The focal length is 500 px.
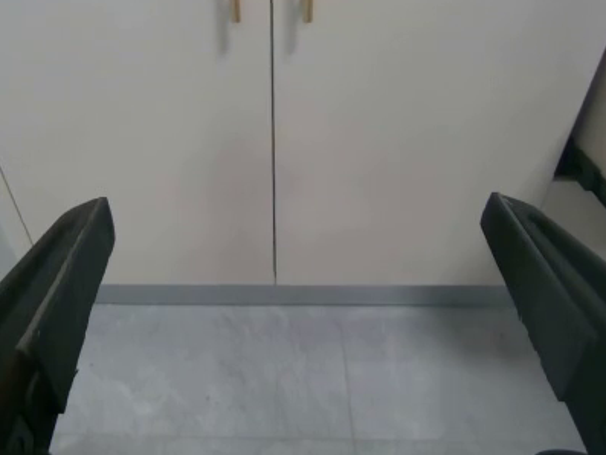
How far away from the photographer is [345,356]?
3.086 ft

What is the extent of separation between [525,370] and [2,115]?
95.6cm

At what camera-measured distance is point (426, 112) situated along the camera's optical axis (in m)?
0.70

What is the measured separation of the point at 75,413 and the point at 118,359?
0.12 m

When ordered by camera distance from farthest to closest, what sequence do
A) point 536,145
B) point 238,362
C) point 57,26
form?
point 238,362 → point 536,145 → point 57,26

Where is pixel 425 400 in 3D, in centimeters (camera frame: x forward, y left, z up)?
(87.8, -20.9, -30.0)

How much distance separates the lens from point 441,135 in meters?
0.73

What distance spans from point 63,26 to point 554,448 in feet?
3.12

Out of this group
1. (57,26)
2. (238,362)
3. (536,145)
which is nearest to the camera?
(57,26)

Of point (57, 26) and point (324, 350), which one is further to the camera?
point (324, 350)

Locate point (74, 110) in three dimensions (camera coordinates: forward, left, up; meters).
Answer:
(0.672, 0.318, 0.162)

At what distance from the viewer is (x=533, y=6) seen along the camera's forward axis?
61.9cm

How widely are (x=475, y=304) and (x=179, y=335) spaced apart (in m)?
0.60

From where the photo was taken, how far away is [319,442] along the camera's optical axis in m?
0.81

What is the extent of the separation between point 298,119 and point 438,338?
0.53 m

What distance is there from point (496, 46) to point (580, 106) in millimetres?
174

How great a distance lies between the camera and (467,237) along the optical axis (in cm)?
85.5

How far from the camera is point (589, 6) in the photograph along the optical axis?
0.62m

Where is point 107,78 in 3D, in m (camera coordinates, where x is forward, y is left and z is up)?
(0.645, 0.259, 0.197)

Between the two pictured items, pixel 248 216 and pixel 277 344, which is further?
pixel 277 344

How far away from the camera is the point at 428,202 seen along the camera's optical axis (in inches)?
31.73

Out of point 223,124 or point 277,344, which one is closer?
point 223,124

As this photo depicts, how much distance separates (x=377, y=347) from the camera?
958 mm
